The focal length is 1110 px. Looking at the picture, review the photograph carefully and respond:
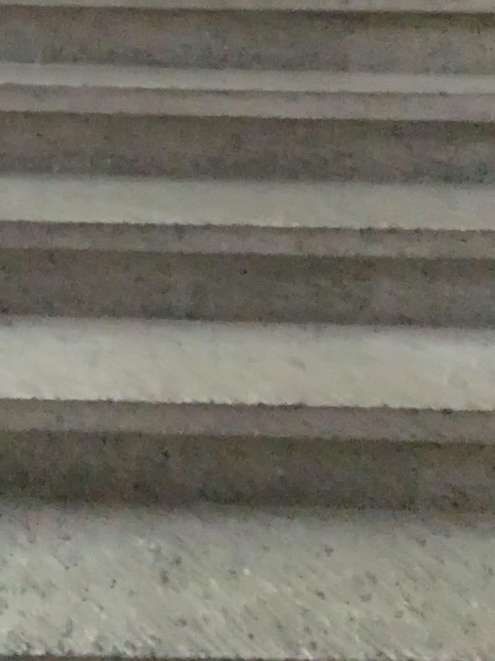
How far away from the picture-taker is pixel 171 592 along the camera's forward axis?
1.26 meters

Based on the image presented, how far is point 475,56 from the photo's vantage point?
2129 millimetres

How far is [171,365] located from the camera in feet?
4.90

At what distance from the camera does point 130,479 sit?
1.44 meters

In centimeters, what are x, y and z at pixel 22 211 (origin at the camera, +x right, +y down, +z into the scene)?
(-34, -18, 166)

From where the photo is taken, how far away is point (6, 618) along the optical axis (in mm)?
1187

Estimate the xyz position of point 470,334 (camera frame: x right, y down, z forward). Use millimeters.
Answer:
(325, 6, 1653)

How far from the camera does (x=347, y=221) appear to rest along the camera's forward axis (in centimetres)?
169

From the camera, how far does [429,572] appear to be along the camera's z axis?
4.39ft

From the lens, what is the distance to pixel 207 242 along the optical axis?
1.65 metres

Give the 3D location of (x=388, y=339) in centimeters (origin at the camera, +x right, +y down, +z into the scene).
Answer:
(20, 1, 162)

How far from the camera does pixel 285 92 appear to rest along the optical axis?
1.92 m

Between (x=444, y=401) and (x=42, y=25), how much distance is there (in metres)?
1.20
